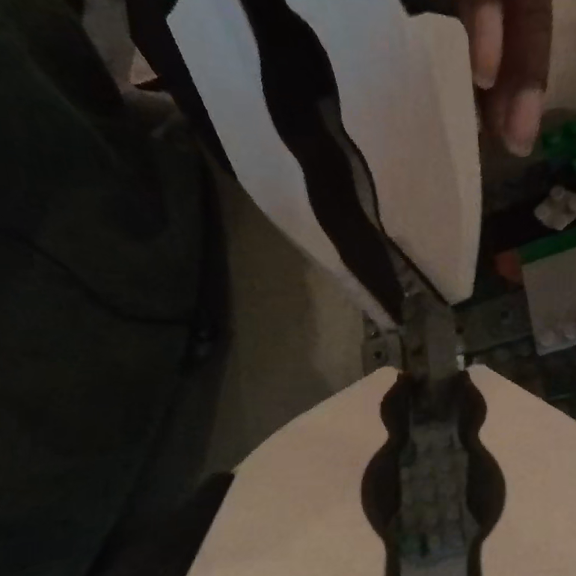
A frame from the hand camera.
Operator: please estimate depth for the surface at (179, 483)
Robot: about 0.263 meters
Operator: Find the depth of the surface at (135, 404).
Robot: about 0.247 meters
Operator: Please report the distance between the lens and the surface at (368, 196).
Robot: about 0.262 meters
